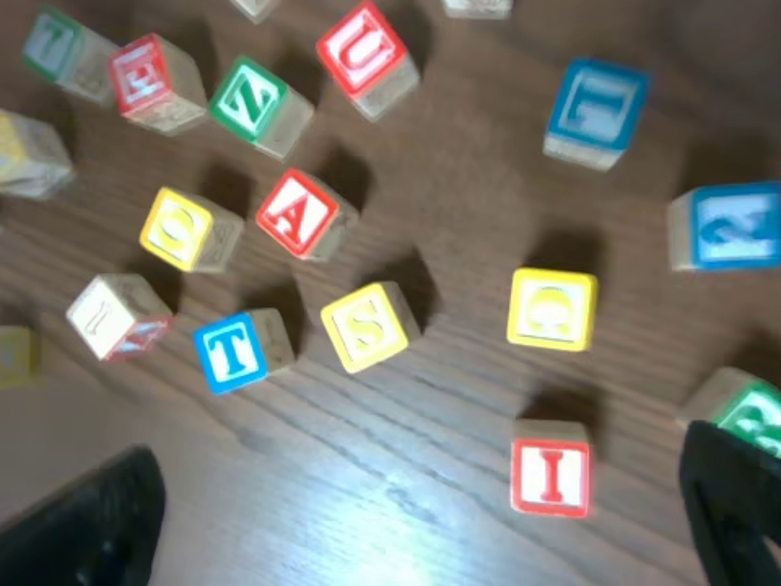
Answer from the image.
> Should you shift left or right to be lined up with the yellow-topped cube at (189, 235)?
left
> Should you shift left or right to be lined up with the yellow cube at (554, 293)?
right
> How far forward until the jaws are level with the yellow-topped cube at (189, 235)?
approximately 6.1 inches
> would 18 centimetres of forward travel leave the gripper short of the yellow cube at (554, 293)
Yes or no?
no
